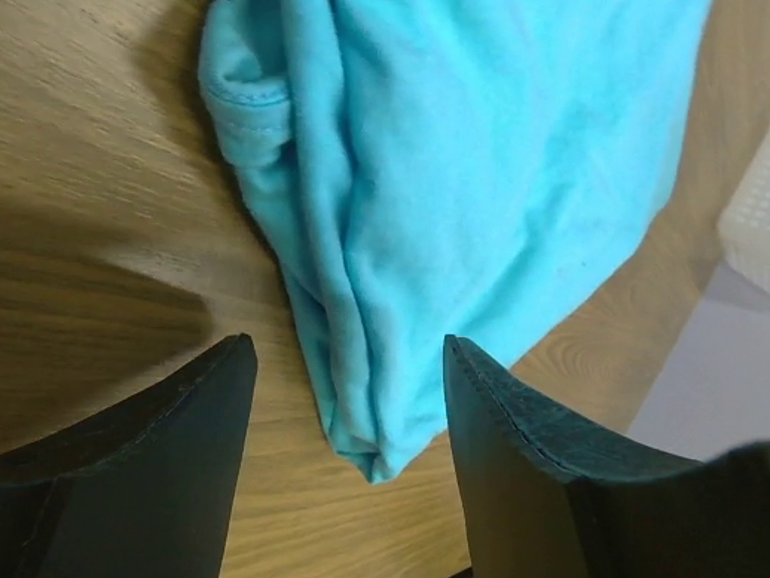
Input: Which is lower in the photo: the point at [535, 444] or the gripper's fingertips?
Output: the point at [535, 444]
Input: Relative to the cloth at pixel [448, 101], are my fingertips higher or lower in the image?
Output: lower
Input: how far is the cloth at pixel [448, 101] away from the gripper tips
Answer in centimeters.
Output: 6.5
